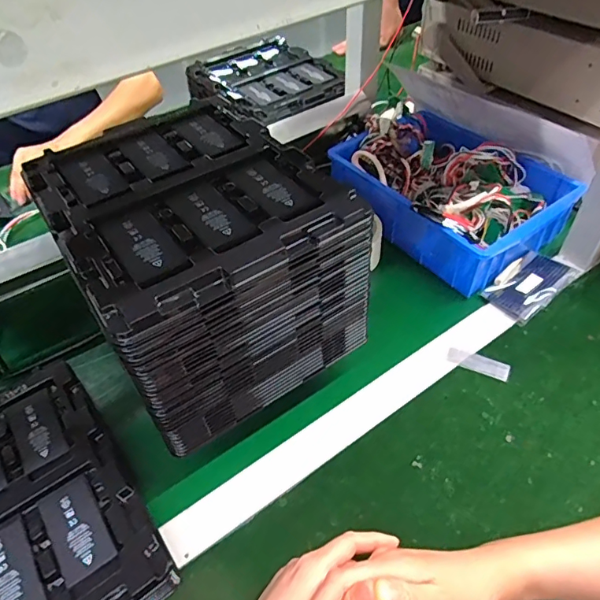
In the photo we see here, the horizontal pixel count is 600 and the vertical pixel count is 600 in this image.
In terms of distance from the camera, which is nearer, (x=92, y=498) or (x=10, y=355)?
(x=92, y=498)

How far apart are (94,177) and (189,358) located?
0.677 ft

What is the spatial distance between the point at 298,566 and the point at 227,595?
9.3 centimetres

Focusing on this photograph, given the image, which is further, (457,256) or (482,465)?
(457,256)

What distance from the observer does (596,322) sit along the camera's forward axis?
0.571 metres

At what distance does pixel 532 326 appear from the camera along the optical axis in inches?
22.38

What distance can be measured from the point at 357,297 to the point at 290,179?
12.2 centimetres

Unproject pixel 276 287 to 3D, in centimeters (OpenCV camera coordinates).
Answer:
(-1.8, -1.0, 37.1)

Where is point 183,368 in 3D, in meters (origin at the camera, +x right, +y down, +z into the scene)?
(-0.088, 0.051, 0.364)

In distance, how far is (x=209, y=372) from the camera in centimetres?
38.4

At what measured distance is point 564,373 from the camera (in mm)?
527

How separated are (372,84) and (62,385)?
0.687m

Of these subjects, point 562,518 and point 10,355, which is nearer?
point 562,518

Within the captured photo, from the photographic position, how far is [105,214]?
402 mm

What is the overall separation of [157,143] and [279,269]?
0.218 metres

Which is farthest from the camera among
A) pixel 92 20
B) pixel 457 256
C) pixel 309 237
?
pixel 457 256

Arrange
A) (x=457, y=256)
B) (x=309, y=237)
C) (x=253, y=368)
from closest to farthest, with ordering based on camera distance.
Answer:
1. (x=309, y=237)
2. (x=253, y=368)
3. (x=457, y=256)

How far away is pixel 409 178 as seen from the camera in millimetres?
708

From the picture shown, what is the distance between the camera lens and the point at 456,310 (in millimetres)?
611

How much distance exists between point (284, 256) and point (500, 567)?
27.8cm

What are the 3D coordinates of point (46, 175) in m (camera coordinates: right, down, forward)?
(-0.235, -0.116, 0.450)

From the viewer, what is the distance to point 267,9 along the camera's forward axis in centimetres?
21.2

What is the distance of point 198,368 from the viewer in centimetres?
37.4
